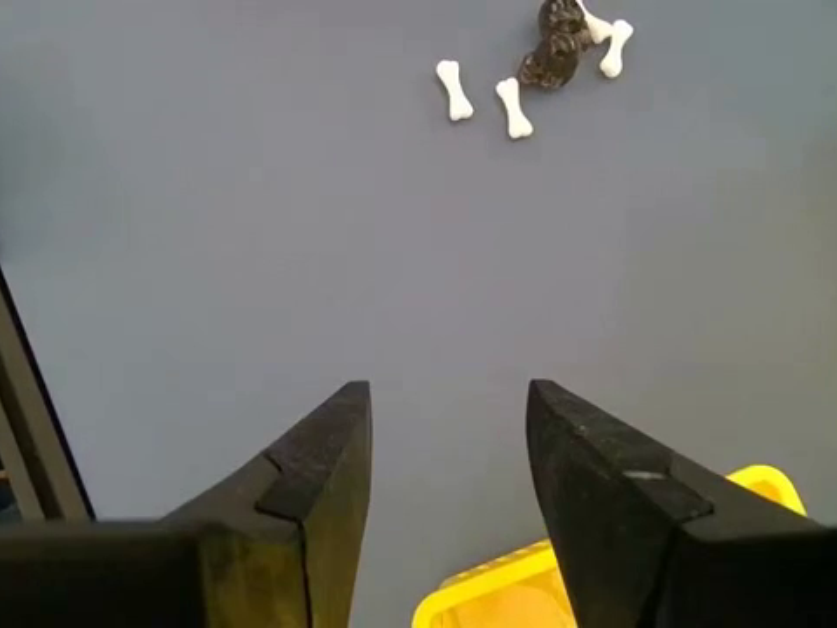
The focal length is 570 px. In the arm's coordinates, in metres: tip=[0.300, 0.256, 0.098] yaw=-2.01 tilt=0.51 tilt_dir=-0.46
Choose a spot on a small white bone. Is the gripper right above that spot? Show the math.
Small white bone: at (447, 68)
Where the gripper would land: (428, 406)
Gap right in the picture ≈ 0.008 m
Gap up in the picture ≈ 0.134 m
Picture right, in the arm's axes = (cos(yaw), sin(yaw)) = (cos(-2.01), sin(-2.01)) = (-0.425, -0.905)
Picture up, in the arm's axes = (-sin(yaw), cos(yaw)) = (0.905, -0.425)
Move = gap right · picture right + gap up · picture up = 0.008 · (-0.425, -0.905) + 0.134 · (0.905, -0.425) = (0.118, -0.064) m
Goal = tip + move = (0.300, 0.256) + (0.118, -0.064) = (0.418, 0.192) m
Length of the move = √(0.118² + (-0.064)²) = 0.134 m
Lined up (within 0.02 m)? 0.134 ≥ 0.02, so no
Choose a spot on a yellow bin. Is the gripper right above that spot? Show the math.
Yellow bin: at (517, 599)
Where the gripper would land: (428, 406)
Gap right in the picture ≈ 0.032 m
Gap up in the picture ≈ -0.068 m
Picture right, in the arm's axes = (cos(yaw), sin(yaw)) = (cos(-2.01), sin(-2.01)) = (-0.425, -0.905)
Picture up, in the arm's axes = (-sin(yaw), cos(yaw)) = (0.905, -0.425)
Move = gap right · picture right + gap up · picture up = 0.032 · (-0.425, -0.905) + (-0.068) · (0.905, -0.425) = (-0.075, 0.000) m
Goal = tip + move = (0.300, 0.256) + (-0.075, 0.000) = (0.225, 0.256) m
Length of the move = √((-0.075)² + 0.000²) = 0.075 m
Lined up (within 0.02 m)? 0.075 ≥ 0.02, so no
